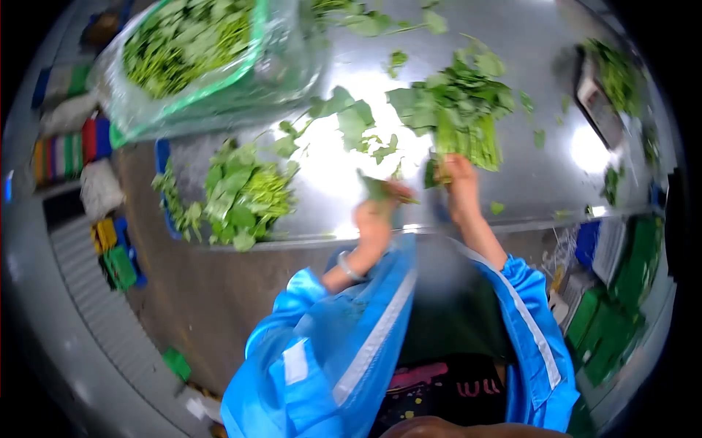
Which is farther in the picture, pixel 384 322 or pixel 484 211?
pixel 484 211

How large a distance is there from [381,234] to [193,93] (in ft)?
1.435

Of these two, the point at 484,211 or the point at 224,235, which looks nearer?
the point at 484,211

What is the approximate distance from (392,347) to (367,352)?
2.6 centimetres

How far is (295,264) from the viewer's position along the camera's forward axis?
5.526 ft

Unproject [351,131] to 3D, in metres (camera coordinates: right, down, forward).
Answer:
(0.035, -0.243, 0.546)

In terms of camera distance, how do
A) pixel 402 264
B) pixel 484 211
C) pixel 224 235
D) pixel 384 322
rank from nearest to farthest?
pixel 384 322
pixel 402 264
pixel 484 211
pixel 224 235

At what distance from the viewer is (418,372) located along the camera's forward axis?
0.607ft

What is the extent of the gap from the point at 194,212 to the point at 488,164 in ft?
3.218

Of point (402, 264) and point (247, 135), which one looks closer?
point (402, 264)

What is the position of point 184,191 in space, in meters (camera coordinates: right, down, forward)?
(-0.606, -0.136, 0.729)

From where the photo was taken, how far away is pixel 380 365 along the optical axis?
0.595ft

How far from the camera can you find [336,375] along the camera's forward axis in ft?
0.561

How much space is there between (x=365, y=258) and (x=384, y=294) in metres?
0.110

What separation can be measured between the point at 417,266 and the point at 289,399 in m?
0.244

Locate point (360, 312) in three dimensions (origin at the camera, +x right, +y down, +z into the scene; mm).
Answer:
(25, 101, 247)

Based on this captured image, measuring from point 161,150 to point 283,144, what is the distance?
101.3 cm

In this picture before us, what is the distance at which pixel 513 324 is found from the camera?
18.2cm

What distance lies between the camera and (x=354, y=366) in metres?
0.179

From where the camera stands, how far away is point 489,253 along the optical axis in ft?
1.040

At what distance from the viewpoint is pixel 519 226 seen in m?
0.530

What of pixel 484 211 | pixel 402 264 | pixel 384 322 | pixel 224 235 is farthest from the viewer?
pixel 224 235

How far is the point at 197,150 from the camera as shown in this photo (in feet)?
2.182
